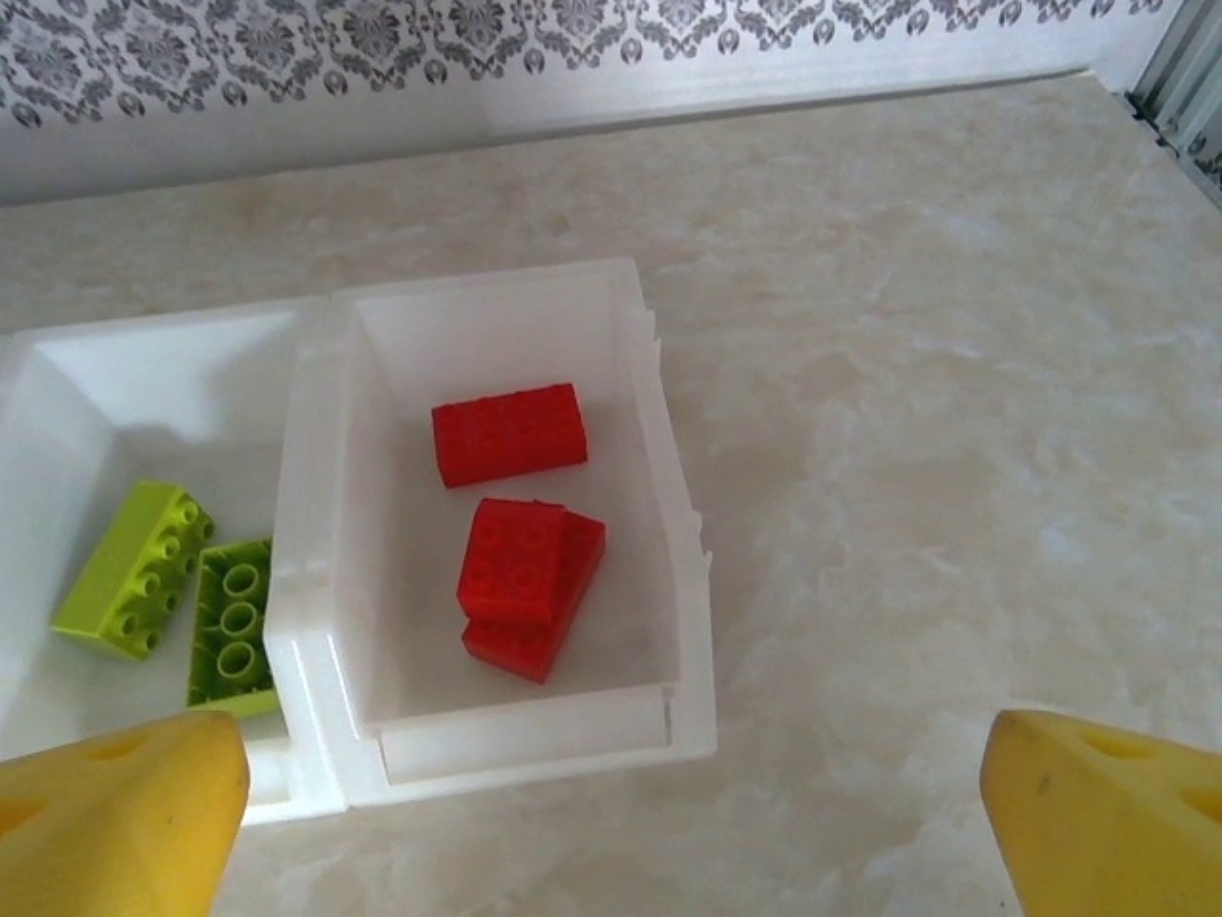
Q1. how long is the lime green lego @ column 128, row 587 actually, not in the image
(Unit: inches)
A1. I'd put the lime green lego @ column 128, row 587 at 2.5in.

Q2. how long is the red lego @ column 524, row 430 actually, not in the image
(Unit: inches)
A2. I'd put the red lego @ column 524, row 430 at 2.4in.

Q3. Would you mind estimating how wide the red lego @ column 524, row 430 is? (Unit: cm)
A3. About 3.5cm, judging by the image.

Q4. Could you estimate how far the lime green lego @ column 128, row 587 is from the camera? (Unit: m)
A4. I'd estimate 0.276m.

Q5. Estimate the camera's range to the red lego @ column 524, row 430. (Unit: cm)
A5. Looks like 31.9cm.

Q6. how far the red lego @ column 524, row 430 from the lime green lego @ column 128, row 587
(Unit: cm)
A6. Around 16.0cm.

